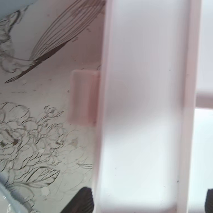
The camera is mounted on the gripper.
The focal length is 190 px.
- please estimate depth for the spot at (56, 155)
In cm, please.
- Approx. 28.8 centimeters.
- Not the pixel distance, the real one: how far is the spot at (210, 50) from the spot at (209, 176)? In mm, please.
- Approx. 107 millimeters.
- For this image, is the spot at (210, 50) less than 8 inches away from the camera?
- Yep.
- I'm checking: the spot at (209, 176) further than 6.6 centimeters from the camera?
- Yep.
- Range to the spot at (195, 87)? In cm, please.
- Approx. 13.9 centimeters.
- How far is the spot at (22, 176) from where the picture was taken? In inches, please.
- Approx. 11.5 inches.
